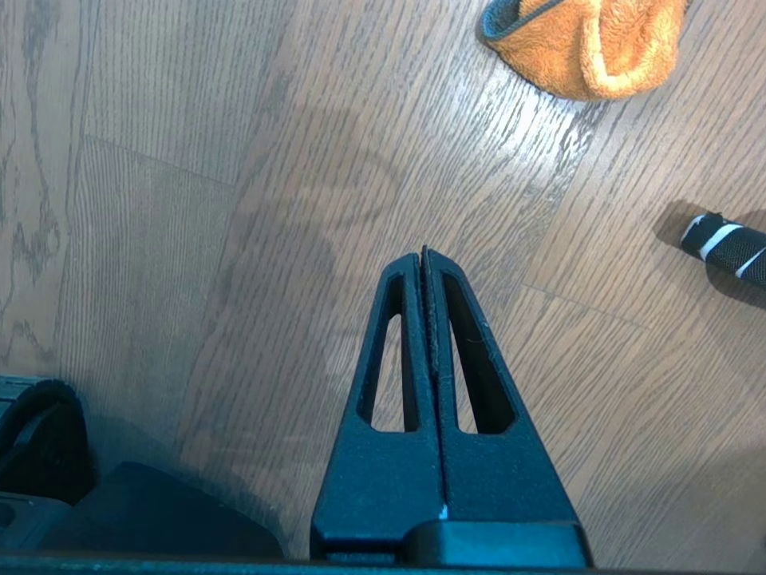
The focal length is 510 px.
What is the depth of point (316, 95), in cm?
38.9
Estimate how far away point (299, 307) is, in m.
0.452
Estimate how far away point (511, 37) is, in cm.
34.2
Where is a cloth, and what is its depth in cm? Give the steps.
Position in the image: (584, 43)
Edges: (493, 50), (677, 50)
Apparent span = 677 - 493 = 184 px
Physical span ≈ 11.8 cm
Distance = focal length · physical span / apparent span = 510 · 11.8 / 184 = 32.7 cm
